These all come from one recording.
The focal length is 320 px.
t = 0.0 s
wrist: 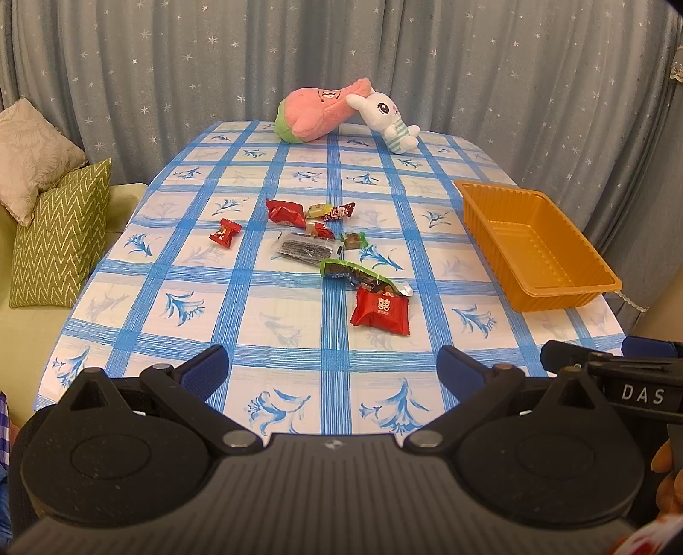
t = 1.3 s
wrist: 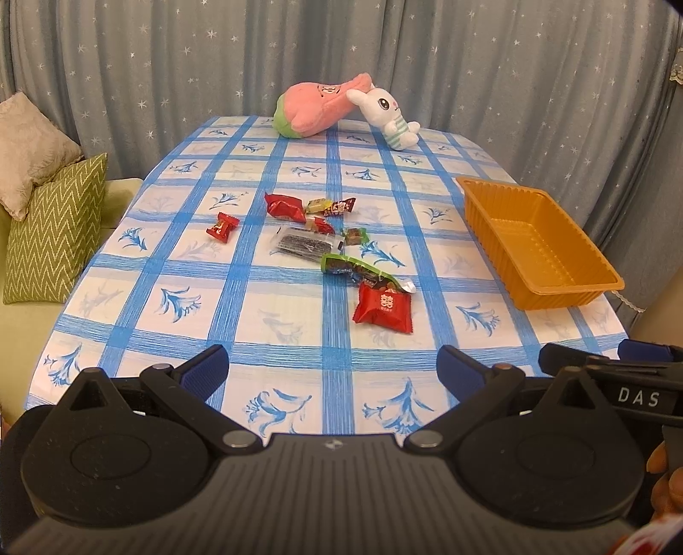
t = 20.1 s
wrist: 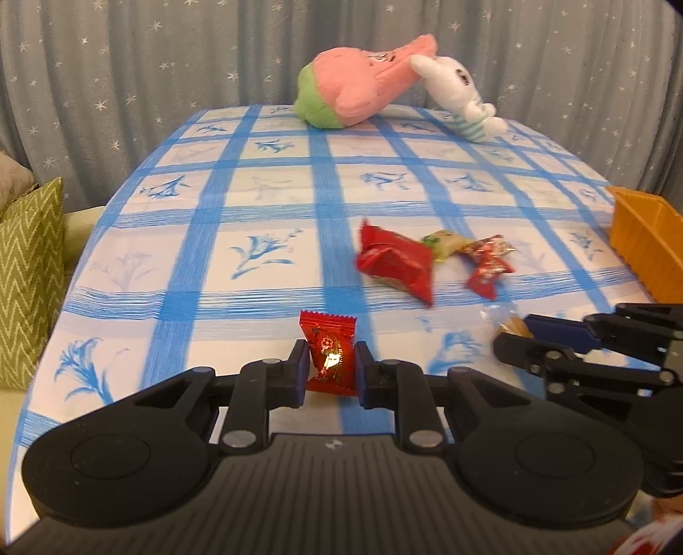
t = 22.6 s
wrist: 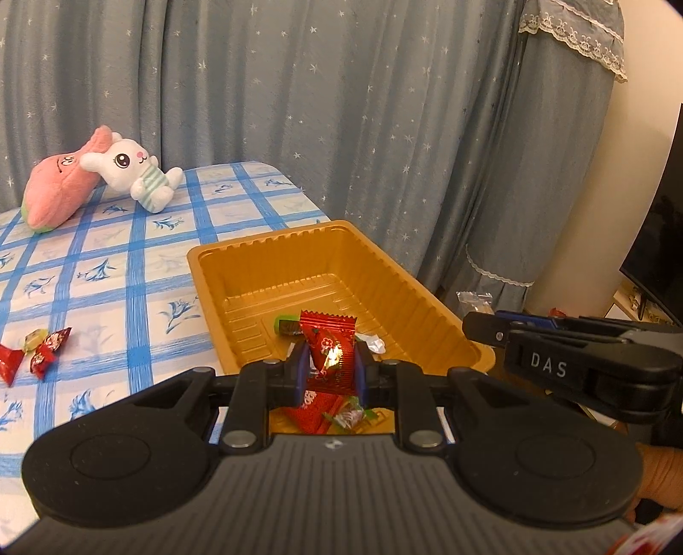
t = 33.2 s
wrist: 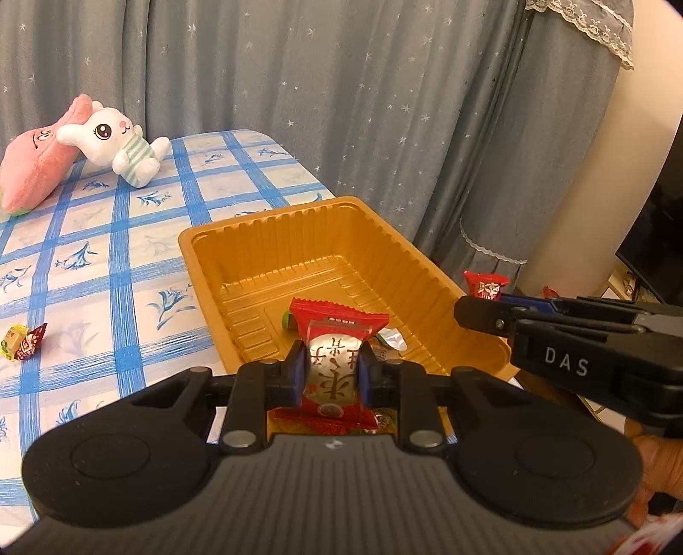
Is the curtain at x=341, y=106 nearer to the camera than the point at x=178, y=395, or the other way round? the point at x=178, y=395
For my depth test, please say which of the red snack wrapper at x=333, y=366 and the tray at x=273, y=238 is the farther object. the tray
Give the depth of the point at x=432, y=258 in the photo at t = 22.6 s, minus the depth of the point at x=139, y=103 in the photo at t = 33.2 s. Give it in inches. 35.2 inches
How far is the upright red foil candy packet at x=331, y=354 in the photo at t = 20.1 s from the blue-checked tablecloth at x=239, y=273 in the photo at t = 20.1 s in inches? 4.4 inches
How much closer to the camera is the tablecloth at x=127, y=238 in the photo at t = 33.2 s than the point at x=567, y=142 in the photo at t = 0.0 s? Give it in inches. 22.0 inches
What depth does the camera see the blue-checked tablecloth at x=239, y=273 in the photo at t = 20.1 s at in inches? 8.8 inches
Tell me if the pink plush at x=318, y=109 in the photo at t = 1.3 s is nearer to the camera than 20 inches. nope
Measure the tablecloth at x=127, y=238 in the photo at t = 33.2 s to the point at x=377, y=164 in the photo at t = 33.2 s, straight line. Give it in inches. 35.2 inches
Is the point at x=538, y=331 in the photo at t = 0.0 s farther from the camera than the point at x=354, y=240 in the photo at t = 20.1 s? yep
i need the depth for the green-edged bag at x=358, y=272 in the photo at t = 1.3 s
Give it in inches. 13.8 inches
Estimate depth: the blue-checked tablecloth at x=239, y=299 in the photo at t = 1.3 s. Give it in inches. 13.2 inches
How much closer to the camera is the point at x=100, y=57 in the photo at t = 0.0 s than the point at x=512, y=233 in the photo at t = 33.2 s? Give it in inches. 16.7 inches
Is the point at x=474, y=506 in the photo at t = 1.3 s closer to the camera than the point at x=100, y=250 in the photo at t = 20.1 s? yep
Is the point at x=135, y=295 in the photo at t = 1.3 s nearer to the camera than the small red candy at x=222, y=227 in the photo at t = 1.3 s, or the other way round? the point at x=135, y=295 in the photo at t = 1.3 s
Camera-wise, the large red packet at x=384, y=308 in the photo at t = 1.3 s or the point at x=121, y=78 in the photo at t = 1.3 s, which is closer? the large red packet at x=384, y=308 in the photo at t = 1.3 s
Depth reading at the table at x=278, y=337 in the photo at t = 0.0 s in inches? 12.6 inches
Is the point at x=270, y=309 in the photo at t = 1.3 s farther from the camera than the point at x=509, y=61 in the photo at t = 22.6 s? nope
